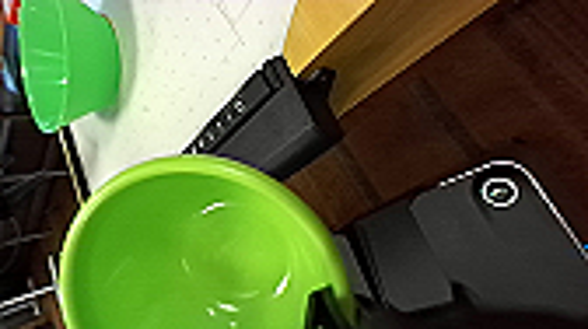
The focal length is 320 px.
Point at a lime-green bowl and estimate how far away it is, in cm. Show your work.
Pixel: (201, 250)
Edge pixels: (68, 241), (330, 241)
Apparent size = 330 - 68 = 262 px
True size ≈ 12.1 cm
Distance from the camera = focal length × true size / apparent size = 320 × 12.1 / 262 = 14.8 cm
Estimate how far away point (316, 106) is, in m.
0.236
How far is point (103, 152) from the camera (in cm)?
51.6
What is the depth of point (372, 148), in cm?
104.0
